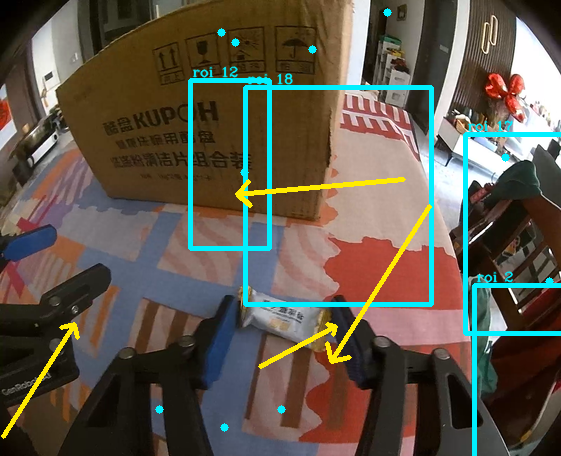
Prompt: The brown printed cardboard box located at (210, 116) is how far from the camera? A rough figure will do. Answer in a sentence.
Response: From the viewpoint of this photo, the brown printed cardboard box located at (210, 116) is 4 in away.

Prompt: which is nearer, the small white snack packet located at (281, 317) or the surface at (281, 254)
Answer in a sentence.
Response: In the comparison between the small white snack packet located at (281, 317) and the surface at (281, 254), the closer to the camera is the small white snack packet located at (281, 317).

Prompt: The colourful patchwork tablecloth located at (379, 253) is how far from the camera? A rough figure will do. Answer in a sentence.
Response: The colourful patchwork tablecloth located at (379, 253) sits 6 in from the camera.

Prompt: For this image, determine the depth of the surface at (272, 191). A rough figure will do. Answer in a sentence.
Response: In this image, the depth of the surface at (272, 191) is roughly 5 in.

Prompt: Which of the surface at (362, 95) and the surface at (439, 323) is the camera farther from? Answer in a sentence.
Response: As for the surface at (362, 95) and the surface at (439, 323), the farther away is the surface at (362, 95).

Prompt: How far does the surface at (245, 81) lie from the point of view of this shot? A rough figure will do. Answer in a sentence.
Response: From the lens, the surface at (245, 81) is about 3 in away.

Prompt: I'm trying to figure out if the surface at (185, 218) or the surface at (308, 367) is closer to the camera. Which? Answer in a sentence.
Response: Between the surface at (185, 218) and the surface at (308, 367), the one more in the foreground is the surface at (308, 367).

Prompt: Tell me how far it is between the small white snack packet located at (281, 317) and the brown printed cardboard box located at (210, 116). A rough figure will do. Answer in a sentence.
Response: The estimated distance from the brown printed cardboard box located at (210, 116) to the small white snack packet located at (281, 317) is 5 in.

